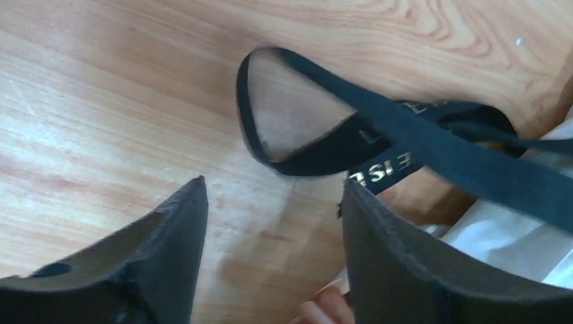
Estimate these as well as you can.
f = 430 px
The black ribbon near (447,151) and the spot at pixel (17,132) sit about 18.3 cm from each other.
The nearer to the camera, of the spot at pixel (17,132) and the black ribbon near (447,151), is the spot at pixel (17,132).
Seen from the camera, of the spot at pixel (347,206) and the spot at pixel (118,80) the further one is the spot at pixel (118,80).
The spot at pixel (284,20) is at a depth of 18.6 cm.
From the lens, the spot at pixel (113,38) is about 16.4 cm away.
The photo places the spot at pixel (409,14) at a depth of 20.7 cm.
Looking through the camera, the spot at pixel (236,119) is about 19.1 cm away.
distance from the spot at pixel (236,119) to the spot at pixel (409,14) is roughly 9.9 cm
